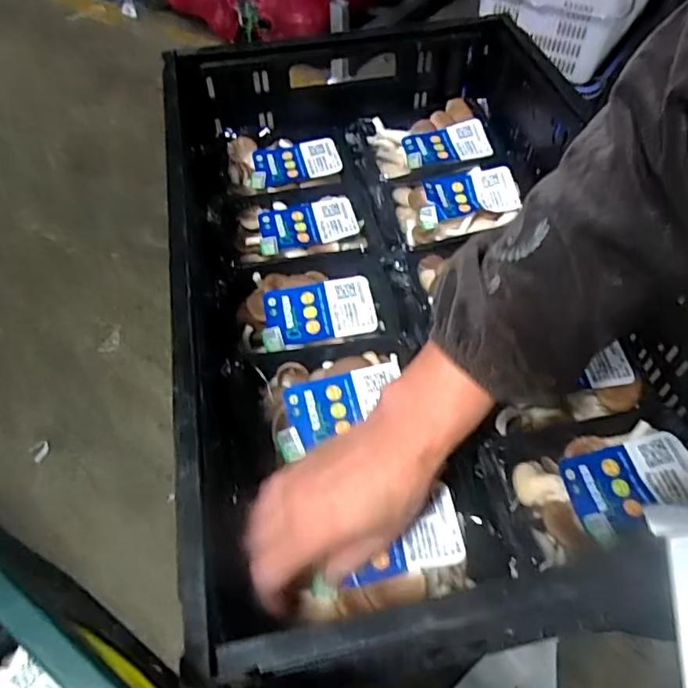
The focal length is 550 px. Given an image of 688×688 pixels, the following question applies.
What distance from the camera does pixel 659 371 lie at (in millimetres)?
470

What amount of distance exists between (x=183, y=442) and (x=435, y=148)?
49.7cm

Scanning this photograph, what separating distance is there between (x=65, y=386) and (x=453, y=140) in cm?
105.8

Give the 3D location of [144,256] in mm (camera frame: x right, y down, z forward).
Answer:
(-583, -254, 1596)

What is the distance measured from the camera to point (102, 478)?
1131 millimetres

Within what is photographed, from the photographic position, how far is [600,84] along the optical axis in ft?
5.097

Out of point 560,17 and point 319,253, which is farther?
point 560,17

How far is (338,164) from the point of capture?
25.28 inches

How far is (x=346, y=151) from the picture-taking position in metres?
0.699

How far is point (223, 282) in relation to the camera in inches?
20.61

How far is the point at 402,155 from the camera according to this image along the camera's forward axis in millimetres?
673

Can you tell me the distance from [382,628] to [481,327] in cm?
15.7

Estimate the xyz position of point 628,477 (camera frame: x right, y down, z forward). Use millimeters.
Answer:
(212, 99, 406)

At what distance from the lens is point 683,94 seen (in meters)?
0.226

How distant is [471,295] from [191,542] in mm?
196

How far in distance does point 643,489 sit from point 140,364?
1.167 meters

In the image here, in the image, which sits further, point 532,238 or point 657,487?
point 657,487

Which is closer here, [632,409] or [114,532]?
[632,409]

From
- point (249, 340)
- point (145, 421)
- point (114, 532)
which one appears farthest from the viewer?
point (145, 421)

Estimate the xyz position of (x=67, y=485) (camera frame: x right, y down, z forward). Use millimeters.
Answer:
(-563, 287, 1113)

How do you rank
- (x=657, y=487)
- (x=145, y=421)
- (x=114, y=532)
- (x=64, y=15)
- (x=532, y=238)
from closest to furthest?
(x=532, y=238)
(x=657, y=487)
(x=114, y=532)
(x=145, y=421)
(x=64, y=15)

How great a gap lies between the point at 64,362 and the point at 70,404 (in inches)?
4.91

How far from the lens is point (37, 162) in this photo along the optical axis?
5.789 feet
